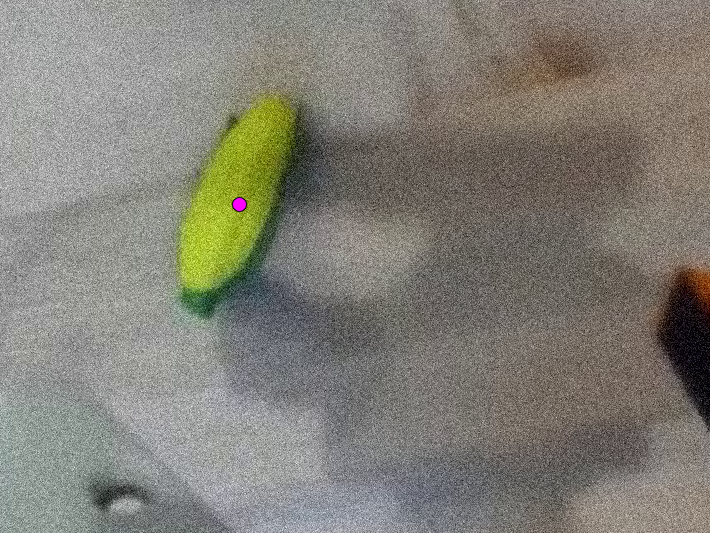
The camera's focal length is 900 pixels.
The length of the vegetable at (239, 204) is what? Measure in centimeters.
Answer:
9.2 cm
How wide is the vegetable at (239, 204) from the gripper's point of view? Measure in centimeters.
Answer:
3.7 cm
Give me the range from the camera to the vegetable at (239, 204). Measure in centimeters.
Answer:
35.2 cm
